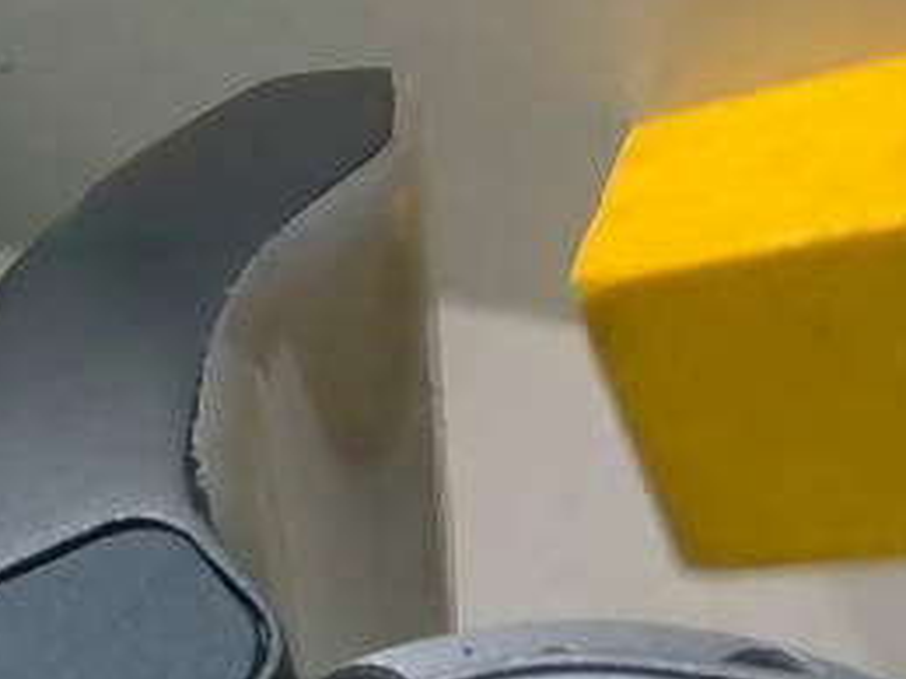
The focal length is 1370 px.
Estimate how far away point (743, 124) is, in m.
0.158
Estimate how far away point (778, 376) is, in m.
0.138
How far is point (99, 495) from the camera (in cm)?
7.5
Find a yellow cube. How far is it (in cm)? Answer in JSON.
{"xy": [788, 267], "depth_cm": 13.2}
